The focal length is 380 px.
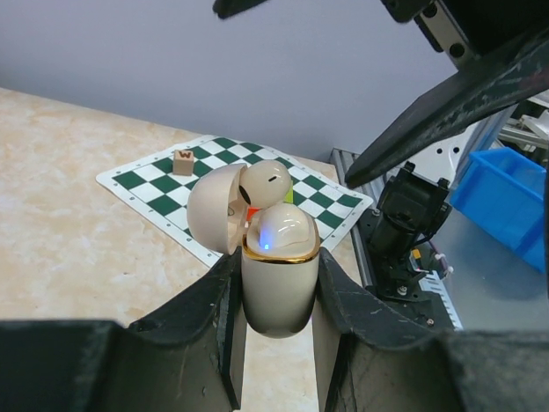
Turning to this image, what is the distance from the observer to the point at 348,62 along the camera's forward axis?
72.4 cm

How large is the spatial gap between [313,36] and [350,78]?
0.11m

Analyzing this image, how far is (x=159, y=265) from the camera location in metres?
0.46

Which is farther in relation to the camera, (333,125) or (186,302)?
(333,125)

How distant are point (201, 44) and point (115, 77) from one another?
18.7 cm

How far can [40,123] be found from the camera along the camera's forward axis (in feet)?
2.09

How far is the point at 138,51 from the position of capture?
0.71 metres

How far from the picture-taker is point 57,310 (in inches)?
15.10

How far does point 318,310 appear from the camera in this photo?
0.350ft

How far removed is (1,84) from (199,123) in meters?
0.39

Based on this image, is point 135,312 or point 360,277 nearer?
point 135,312

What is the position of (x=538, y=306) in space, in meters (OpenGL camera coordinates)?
(0.408, -0.156, -0.579)

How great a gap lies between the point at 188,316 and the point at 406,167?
46.2cm

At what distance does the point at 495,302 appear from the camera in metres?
0.56

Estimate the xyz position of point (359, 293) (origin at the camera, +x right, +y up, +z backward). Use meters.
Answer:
(0.021, -0.022, -0.095)

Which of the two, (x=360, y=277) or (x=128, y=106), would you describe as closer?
(x=360, y=277)

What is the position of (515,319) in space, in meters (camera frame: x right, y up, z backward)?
(0.350, -0.164, -0.543)

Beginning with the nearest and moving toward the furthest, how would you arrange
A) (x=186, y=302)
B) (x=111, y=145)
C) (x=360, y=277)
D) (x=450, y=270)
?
(x=186, y=302) < (x=360, y=277) < (x=450, y=270) < (x=111, y=145)

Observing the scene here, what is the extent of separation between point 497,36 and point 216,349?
15.5 cm

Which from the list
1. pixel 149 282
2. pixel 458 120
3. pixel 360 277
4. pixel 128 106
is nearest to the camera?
pixel 458 120

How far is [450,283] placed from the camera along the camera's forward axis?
574mm

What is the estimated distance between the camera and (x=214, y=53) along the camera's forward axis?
0.71m

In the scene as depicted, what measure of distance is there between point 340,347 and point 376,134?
0.79 metres
